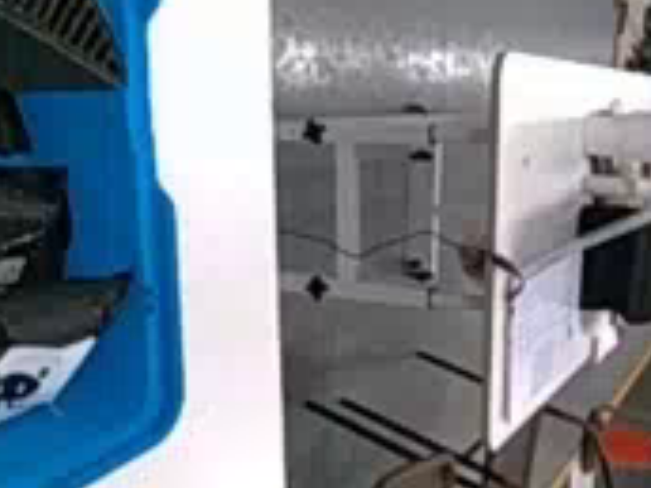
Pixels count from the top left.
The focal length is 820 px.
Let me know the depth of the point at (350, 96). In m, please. 2.21 meters.
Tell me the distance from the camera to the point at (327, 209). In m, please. 2.15 meters.
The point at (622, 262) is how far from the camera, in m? 1.45 meters.
